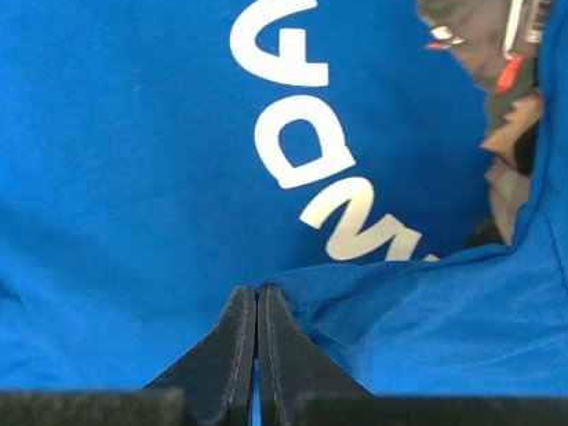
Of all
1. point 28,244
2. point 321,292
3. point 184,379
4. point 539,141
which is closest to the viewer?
point 184,379

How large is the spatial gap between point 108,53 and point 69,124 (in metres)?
0.030

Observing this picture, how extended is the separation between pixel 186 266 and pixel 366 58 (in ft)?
0.317

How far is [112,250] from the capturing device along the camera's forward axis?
0.663 feet

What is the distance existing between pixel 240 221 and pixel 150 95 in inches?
2.03

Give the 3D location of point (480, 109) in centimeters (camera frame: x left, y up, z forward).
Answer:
(-5.8, 3.0, 16.3)

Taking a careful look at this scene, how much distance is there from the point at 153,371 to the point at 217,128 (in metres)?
0.107

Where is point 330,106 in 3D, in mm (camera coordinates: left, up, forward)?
(-14, 33, 170)

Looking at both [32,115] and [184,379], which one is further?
[32,115]

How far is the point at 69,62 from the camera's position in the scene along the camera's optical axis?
6.95 inches

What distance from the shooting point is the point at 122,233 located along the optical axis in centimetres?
19.9

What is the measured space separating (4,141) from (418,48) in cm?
14.4

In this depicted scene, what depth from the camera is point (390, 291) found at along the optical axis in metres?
0.180

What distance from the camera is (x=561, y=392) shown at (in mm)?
190

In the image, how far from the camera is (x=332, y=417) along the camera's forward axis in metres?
0.033

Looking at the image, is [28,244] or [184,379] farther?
[28,244]

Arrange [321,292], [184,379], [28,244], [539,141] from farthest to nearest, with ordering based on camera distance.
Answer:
[28,244]
[321,292]
[539,141]
[184,379]

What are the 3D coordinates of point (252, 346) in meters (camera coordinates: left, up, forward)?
(0.006, -0.025, 0.100)

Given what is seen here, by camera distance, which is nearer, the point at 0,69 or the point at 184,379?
the point at 184,379

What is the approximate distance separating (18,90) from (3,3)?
0.091 feet

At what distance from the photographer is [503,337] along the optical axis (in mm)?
183

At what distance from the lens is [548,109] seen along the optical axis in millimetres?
159

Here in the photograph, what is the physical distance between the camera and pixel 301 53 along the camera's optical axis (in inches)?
6.49
